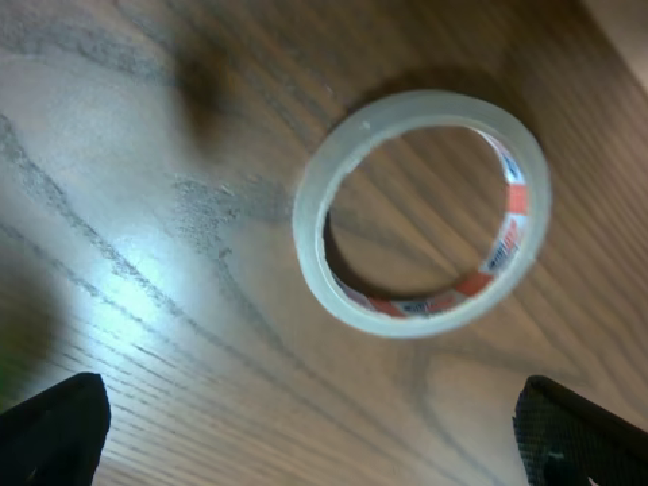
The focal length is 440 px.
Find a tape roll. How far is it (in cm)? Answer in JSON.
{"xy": [405, 112], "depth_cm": 13.9}
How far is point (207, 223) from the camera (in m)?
0.156
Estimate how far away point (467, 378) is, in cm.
21.0
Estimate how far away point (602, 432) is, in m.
0.070
